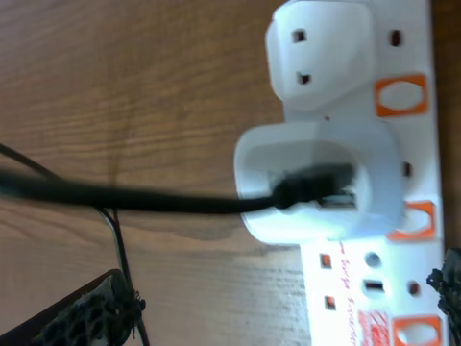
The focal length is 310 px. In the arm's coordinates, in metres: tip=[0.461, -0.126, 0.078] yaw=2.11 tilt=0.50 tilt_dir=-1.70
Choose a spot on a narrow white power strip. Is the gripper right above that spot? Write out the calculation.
Narrow white power strip: pixel (371, 297)
Where the gripper would land: (308, 247)
Gap right in the image ≈ 0.023 m
Gap up in the image ≈ -0.032 m
Image right, in the arm's axes = (cos(yaw), sin(yaw)) = (cos(2.11), sin(2.11)) = (-0.513, 0.858)
Image up, in the arm's axes = (-sin(yaw), cos(yaw)) = (-0.858, -0.513)
Move = gap right * image right + gap up * image up = 0.023 * (-0.513, 0.858) + (-0.032) * (-0.858, -0.513) = (0.016, 0.036) m
Goal = tip + move = (0.461, -0.126) + (0.016, 0.036) = (0.477, -0.090) m
Length of the move = sqrt(0.016^2 + 0.036^2) = 0.039 m
Lined up (within 0.02 m)? 0.039 >= 0.02, so no
